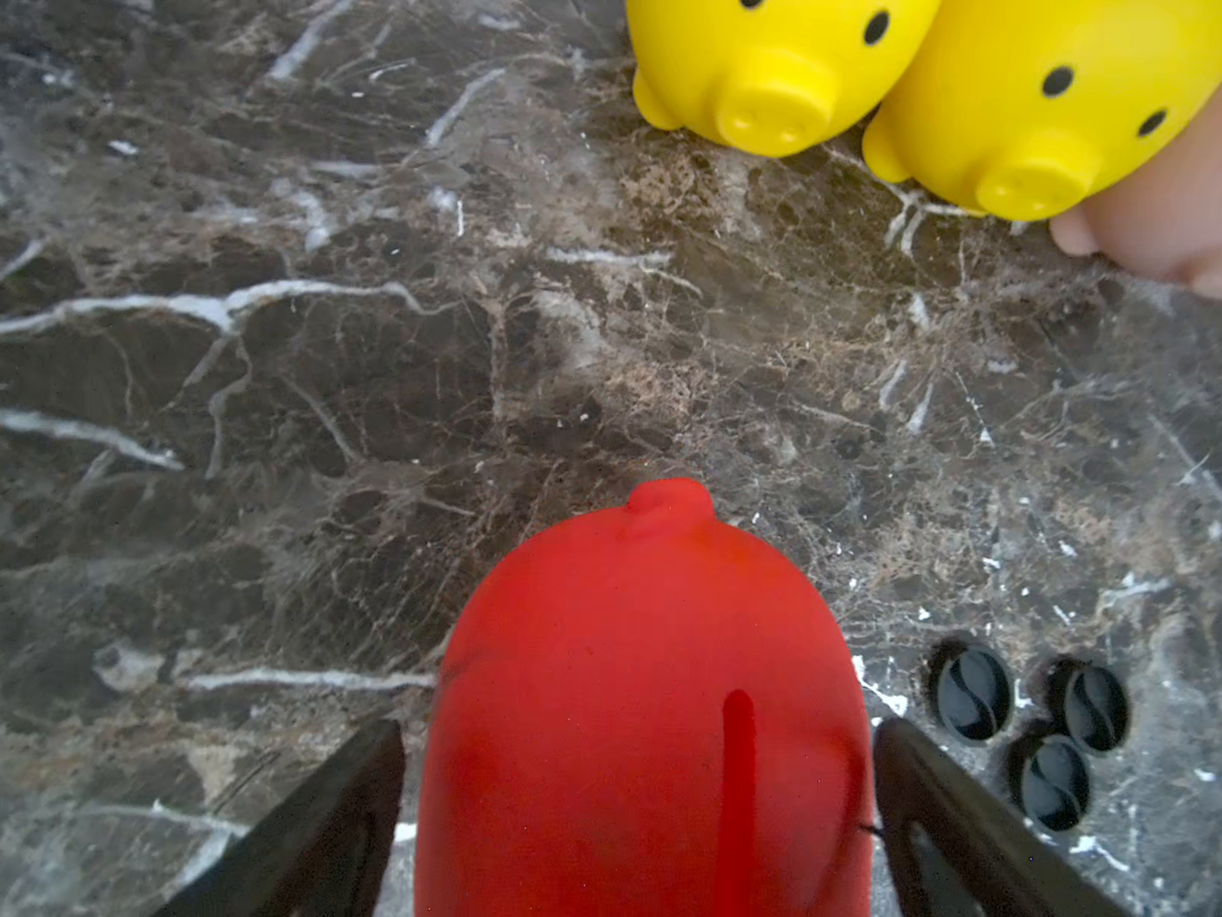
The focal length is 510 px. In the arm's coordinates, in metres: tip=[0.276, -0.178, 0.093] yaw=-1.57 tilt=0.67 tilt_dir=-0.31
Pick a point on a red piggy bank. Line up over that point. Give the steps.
Red piggy bank: at (644, 698)
Spot straight below the gripper: (634, 748)
Error right in the image ≈ -0.001 m
Error up in the image ≈ 0.011 m
Image right, in the arm's axes = (cos(yaw), sin(yaw)) = (cos(-1.57), sin(-1.57)) = (0.001, -1.000)
Image up, in the arm's axes = (-sin(yaw), cos(yaw)) = (1.000, 0.001)
Move = error right * image right + error up * image up = -0.001 * (0.001, -1.000) + 0.011 * (1.000, 0.001) = (0.011, 0.001) m
Goal = tip + move = (0.276, -0.178) + (0.011, 0.001) = (0.287, -0.177) m
Distance to move = sqrt(0.011^2 + 0.001^2) = 0.011 m
Lined up before moving (within 0.02 m)? 0.011 < 0.02, so yes
